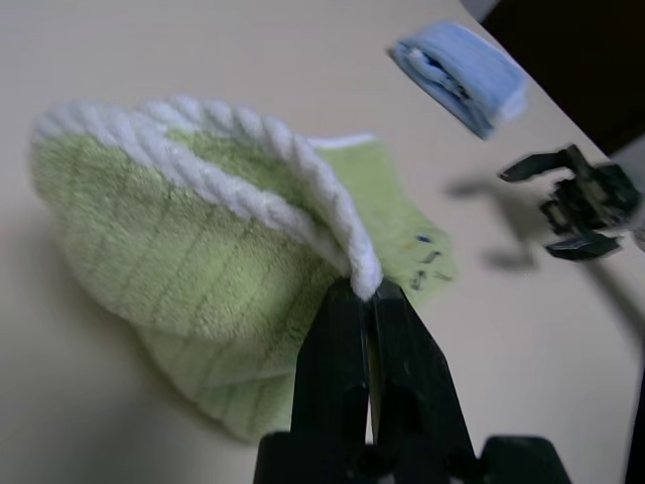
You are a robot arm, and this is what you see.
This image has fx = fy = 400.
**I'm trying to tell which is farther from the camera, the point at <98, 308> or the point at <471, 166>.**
The point at <471, 166>

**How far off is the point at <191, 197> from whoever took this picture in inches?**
4.3 inches

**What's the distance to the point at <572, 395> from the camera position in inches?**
13.4 inches

